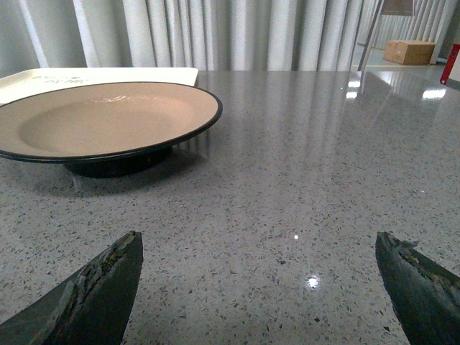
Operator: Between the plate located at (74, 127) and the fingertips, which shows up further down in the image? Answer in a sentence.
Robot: In the image, the fingertips appear further down.
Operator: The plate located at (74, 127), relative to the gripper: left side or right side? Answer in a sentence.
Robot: For alignment with the plate located at (74, 127), the direction of travel is left.
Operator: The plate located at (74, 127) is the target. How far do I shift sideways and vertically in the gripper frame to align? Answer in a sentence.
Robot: The alignment correction needed for the plate located at (74, 127) in gripper coordinates is 7.0 in to the left and 1.6 in down.
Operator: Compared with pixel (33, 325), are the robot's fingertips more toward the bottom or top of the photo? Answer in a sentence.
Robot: The robot's fingertips are nearer the top of the photo than pixel (33, 325).
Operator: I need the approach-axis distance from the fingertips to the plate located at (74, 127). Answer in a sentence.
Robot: The remaining forward travel before the fingers are even with the plate located at (74, 127) is 8.6 in.
